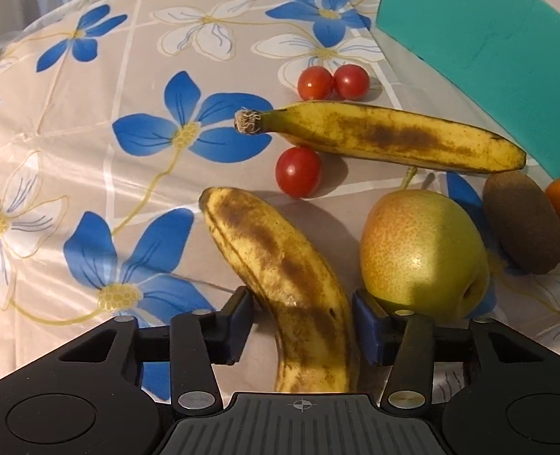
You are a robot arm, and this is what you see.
The flowered tablecloth @ (62, 144) lies at roughly 0.215 m from the camera.
The teal box @ (515, 59) appears at a camera distance of 0.192 m.
The distance between the lens and the pear @ (424, 252) is 0.124 m.
From the look of it, the kiwi @ (524, 223) is 0.163 m from the camera.
The surface at (482, 154) is at a depth of 0.178 m.
How much farther the surface at (63, 246) is than the surface at (319, 407) from the camera: 0.120 m.
A straight line from the surface at (319, 407) to the flowered tablecloth @ (62, 144) would be 0.242 m long.
